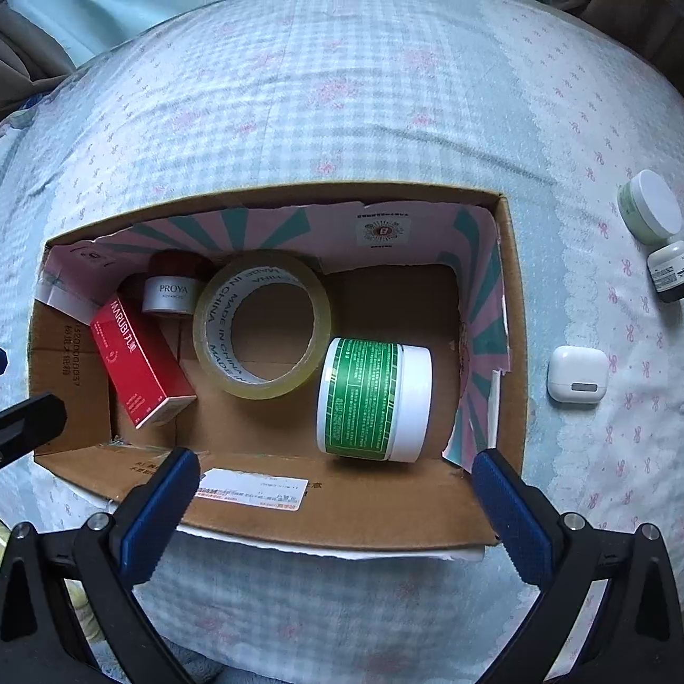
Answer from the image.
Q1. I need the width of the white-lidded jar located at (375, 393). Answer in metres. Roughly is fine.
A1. 0.05 m

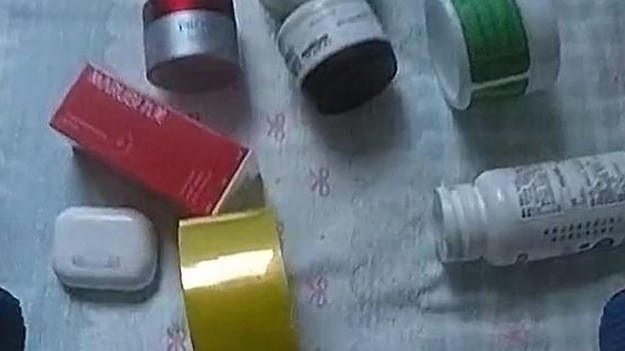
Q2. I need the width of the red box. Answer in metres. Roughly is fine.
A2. 0.04 m

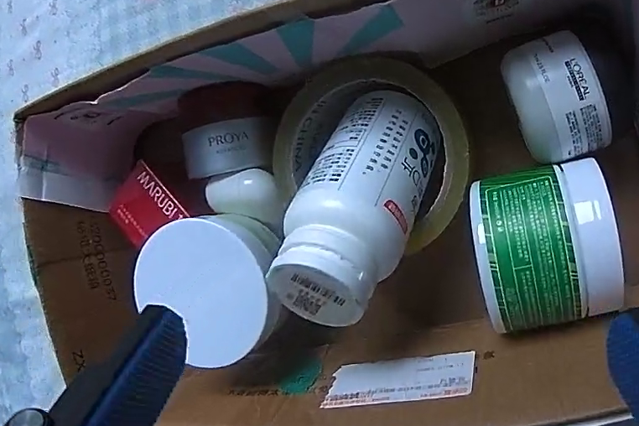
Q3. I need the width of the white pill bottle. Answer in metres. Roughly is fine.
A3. 0.05 m

